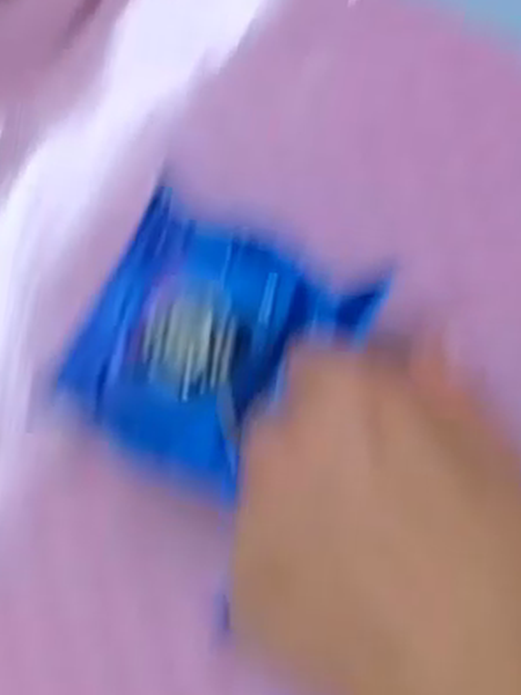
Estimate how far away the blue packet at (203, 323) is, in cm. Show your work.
Edge pixels: (270, 238), (146, 460)
Physical size ≈ 7.7 cm
Size in the image = √((270 - 146)² + (460 - 238)²) = 254 px
Focal length ≈ 1100 px
Distance from the camera = focal length · physical size / size in the image = 1100 · 7.7 / 254 = 33.3 cm
